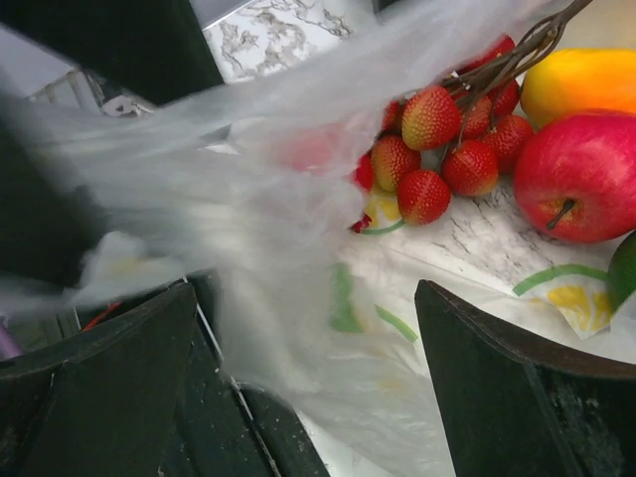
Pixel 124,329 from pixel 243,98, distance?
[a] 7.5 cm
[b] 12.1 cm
a

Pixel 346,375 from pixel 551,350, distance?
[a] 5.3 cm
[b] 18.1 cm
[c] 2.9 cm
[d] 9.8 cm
b

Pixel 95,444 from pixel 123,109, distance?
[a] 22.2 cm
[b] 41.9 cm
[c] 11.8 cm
b

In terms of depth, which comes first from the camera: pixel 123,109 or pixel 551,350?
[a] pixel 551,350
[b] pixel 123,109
a

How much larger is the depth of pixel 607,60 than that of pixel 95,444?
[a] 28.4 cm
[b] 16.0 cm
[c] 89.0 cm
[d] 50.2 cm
b

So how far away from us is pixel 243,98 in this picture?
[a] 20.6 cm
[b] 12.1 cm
b

